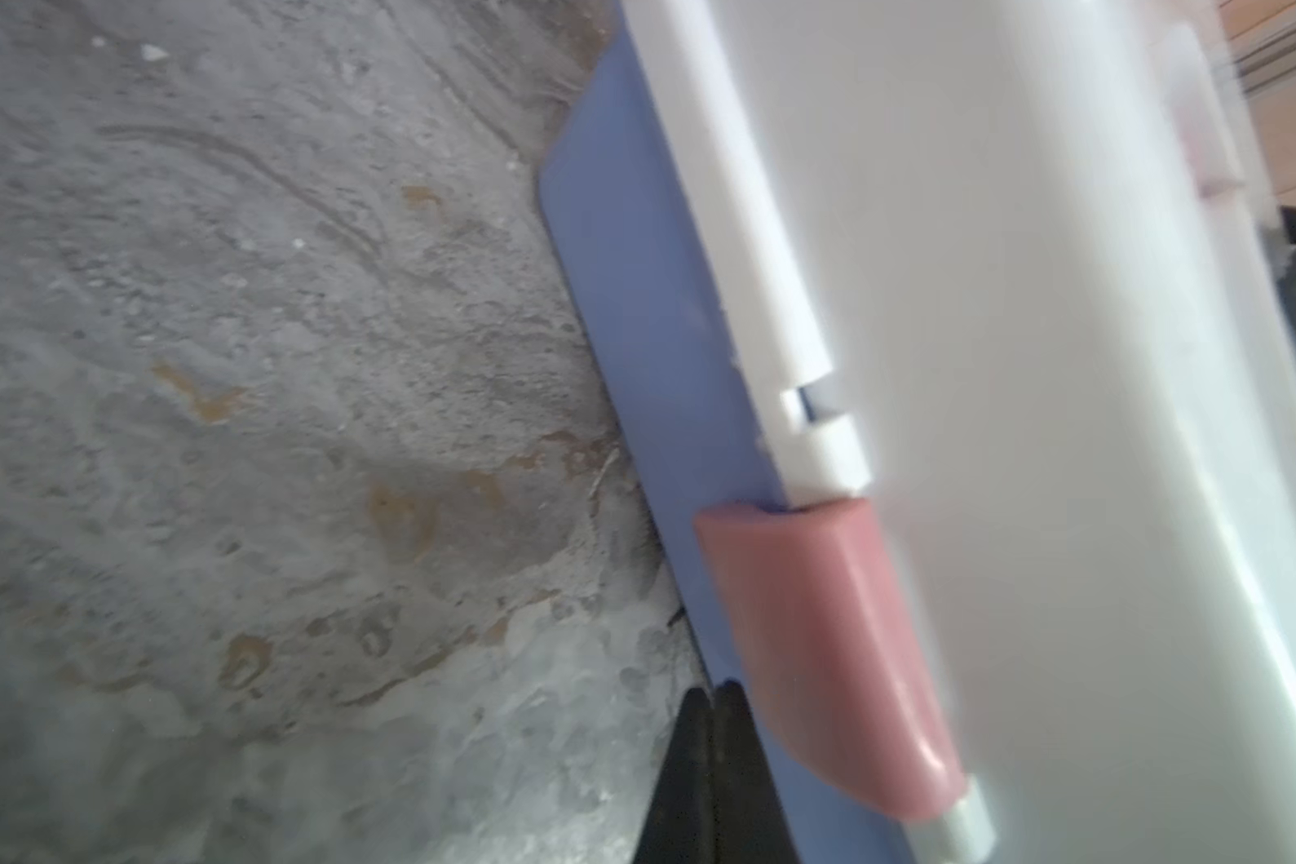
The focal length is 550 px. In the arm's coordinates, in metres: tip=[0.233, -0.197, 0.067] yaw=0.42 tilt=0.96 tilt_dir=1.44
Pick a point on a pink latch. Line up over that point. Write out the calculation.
Pink latch: at (826, 643)
Where the gripper would land: (569, 679)
Gap right in the picture ≈ 0.011 m
Gap up in the picture ≈ 0.013 m
Picture right, in the arm's axes = (cos(yaw), sin(yaw)) = (cos(0.42), sin(0.42)) = (0.913, 0.408)
Picture up, in the arm's axes = (-sin(yaw), cos(yaw)) = (-0.408, 0.913)
Move = gap right · picture right + gap up · picture up = 0.011 · (0.913, 0.408) + 0.013 · (-0.408, 0.913) = (0.005, 0.016) m
Goal = tip + move = (0.233, -0.197) + (0.005, 0.016) = (0.238, -0.181) m
Distance to move = √(0.005² + 0.016²) = 0.017 m
Lined up before the move (within 0.02 m)? 0.017 < 0.02, so yes
